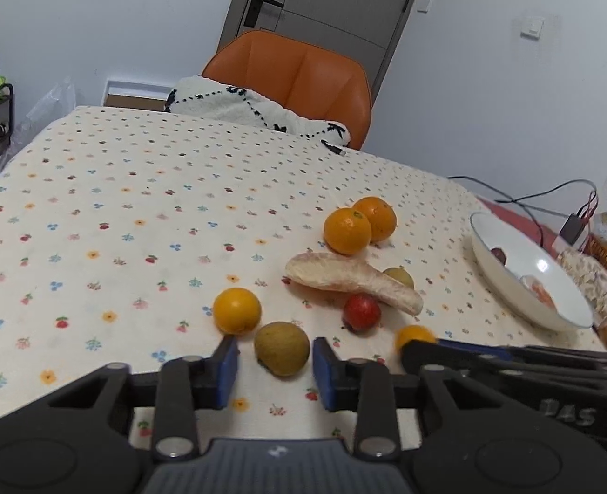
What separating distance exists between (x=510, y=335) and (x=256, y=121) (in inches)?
29.35

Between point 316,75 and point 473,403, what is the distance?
1.00 m

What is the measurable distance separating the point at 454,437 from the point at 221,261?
7.51 inches

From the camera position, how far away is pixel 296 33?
148.8 cm

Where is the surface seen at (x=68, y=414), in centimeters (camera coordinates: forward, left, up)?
(5.7, 5.2, -3.7)

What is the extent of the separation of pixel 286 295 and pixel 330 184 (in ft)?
0.71

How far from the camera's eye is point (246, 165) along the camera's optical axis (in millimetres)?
374

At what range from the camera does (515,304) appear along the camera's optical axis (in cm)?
30.4

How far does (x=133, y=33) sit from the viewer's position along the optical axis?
1240 mm

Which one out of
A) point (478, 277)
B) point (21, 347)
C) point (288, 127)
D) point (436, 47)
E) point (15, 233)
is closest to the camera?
point (21, 347)

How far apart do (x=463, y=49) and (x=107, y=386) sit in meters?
1.65

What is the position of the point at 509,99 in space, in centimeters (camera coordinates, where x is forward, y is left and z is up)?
(103.5, -77.4, 54.8)

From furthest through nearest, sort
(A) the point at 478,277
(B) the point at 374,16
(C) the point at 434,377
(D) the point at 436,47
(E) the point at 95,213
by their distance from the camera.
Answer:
1. (B) the point at 374,16
2. (D) the point at 436,47
3. (A) the point at 478,277
4. (E) the point at 95,213
5. (C) the point at 434,377

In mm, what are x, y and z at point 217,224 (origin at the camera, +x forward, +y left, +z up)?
(259, 65, 17)

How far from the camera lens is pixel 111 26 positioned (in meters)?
1.18

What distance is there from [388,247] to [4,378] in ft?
1.04

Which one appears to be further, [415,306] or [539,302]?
[539,302]

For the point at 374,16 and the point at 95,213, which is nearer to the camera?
the point at 95,213

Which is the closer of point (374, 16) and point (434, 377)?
point (434, 377)

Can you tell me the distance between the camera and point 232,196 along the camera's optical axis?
0.992 feet

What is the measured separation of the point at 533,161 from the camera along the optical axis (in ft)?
3.16

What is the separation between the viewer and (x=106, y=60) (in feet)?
4.16

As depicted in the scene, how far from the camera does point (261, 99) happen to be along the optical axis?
0.84 meters
